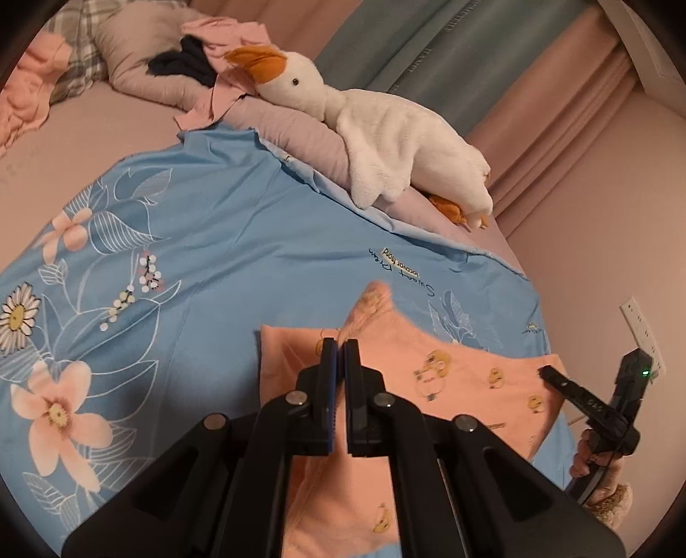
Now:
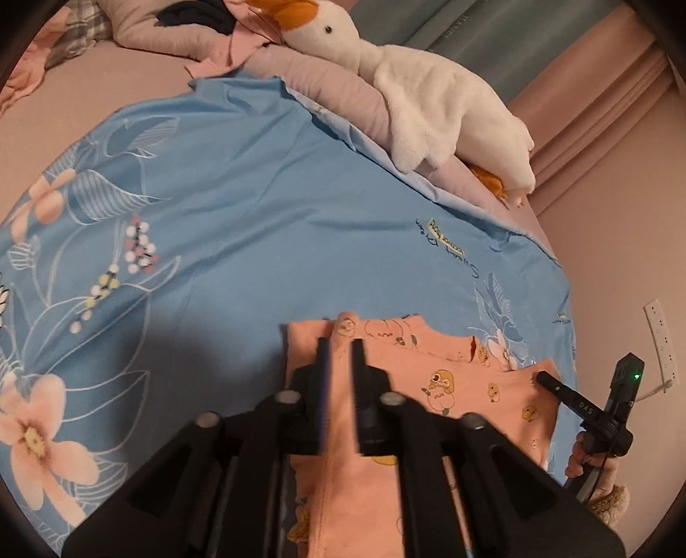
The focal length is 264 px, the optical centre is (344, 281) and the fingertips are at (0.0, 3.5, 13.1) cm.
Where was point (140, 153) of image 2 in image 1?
[145, 200]
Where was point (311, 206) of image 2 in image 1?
[278, 243]
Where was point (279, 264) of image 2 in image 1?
[254, 287]
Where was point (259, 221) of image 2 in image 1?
[238, 255]
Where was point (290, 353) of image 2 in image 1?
[261, 348]
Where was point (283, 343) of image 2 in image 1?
[257, 343]
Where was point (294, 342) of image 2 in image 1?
[265, 342]
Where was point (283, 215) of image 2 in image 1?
[257, 250]
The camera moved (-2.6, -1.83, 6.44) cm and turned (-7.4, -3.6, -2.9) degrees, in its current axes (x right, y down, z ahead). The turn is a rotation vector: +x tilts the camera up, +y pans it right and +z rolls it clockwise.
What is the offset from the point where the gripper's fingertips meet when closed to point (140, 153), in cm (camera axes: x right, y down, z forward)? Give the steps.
Same point in image 1: (145, 200)
Lens distortion: too large to triangulate
Estimated depth: about 15.9 cm
Right of the camera: about -17.9 cm
Down from the camera: about -11.3 cm
Offset = (right, down, depth) - fingertips = (-17.9, -11.3, 15.9) - (0.0, 3.5, 13.1) = (-17.9, -14.8, 2.8) cm
Would the fingertips close on that exact spot? no
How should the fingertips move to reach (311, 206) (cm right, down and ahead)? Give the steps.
Same point in image 1: (278, 243)
Lens distortion: too large to triangulate
Estimated depth: about 24.1 cm
Right of the camera: about -3.1 cm
Down from the camera: about -7.1 cm
Offset = (right, down, depth) - fingertips = (-3.1, -7.1, 24.1) - (0.0, 3.5, 13.1) = (-3.1, -10.6, 11.0) cm
Would the fingertips close on that exact spot? no
